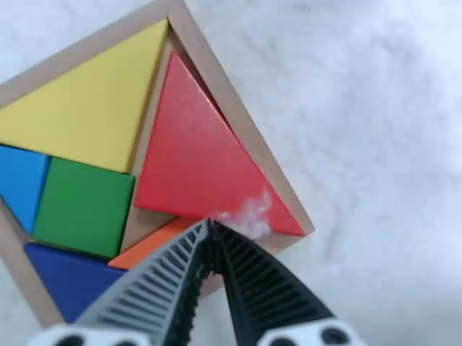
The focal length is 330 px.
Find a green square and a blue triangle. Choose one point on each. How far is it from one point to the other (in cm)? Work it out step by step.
Green square: at (85, 198), depth ≈ 14.1 cm
Blue triangle: at (74, 279), depth ≈ 14.0 cm
Offset across the image ≈ 3.5 cm
Depth offset = 14.1 − 14.0 = 0.1 cm
Straight-line distance = √(offset across the image² + depth offset²) = √(3.5² + 0.1²) = 3.5 cm
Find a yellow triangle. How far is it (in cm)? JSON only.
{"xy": [82, 117], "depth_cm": 14.1}
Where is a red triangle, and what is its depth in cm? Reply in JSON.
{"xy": [199, 173], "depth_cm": 13.8}
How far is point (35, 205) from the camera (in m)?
0.140
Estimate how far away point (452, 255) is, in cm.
15.1
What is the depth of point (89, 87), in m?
0.141
